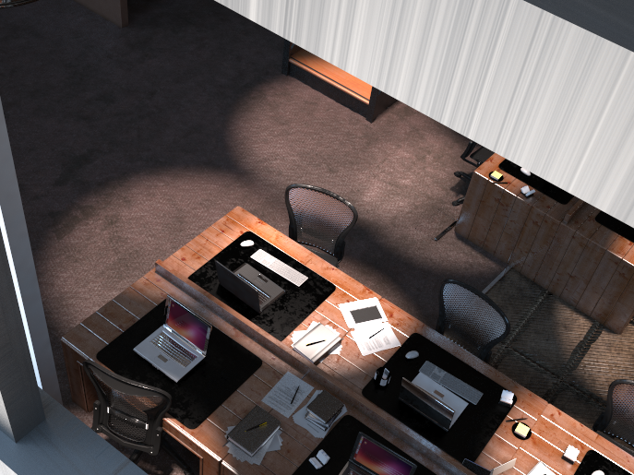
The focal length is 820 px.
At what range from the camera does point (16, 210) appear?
2234 mm

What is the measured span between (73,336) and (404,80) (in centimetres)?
534

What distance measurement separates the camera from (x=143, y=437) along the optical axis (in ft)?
17.0

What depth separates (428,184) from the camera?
26.2 feet

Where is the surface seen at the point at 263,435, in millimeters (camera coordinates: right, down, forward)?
(-323, 1202, 4940)

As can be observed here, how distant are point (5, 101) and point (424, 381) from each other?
513cm

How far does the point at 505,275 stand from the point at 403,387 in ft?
8.17

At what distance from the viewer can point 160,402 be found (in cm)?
508

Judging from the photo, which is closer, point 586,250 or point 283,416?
point 283,416

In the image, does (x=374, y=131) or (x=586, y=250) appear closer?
(x=586, y=250)

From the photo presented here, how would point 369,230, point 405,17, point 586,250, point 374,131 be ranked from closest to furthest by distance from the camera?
1. point 405,17
2. point 586,250
3. point 369,230
4. point 374,131

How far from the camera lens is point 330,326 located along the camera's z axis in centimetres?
566

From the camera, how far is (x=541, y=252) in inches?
275

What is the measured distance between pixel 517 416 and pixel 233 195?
3438mm

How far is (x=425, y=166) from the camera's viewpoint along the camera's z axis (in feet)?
26.7

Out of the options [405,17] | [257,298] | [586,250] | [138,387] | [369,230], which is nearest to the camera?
[405,17]

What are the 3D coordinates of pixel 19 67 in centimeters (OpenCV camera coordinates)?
(-299, -171, 849)

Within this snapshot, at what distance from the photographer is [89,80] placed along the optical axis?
8.48 meters

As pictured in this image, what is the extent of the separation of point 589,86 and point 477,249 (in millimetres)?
7274

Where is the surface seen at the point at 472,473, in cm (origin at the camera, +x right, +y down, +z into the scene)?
(94, 143, 486)

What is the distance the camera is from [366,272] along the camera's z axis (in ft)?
23.2

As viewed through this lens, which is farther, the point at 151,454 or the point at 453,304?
the point at 453,304

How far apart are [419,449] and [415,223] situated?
294 centimetres
